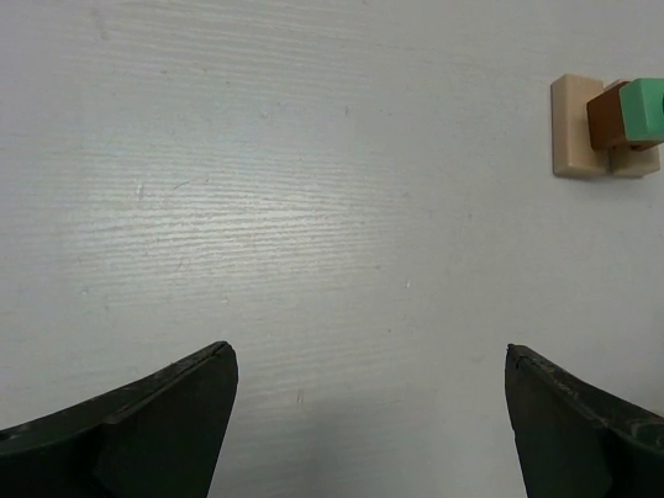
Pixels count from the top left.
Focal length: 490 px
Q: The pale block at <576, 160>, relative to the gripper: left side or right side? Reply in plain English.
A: I'm going with right.
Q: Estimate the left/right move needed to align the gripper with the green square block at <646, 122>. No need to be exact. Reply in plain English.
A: 14 centimeters to the right, more or less.
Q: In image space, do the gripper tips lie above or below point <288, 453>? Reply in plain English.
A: In the photo, the gripper tips are above point <288, 453>.
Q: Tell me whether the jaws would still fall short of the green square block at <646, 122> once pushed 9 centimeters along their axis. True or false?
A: true
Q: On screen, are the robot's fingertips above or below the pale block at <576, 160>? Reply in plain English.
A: The robot's fingertips appear below the pale block at <576, 160> in the shot.
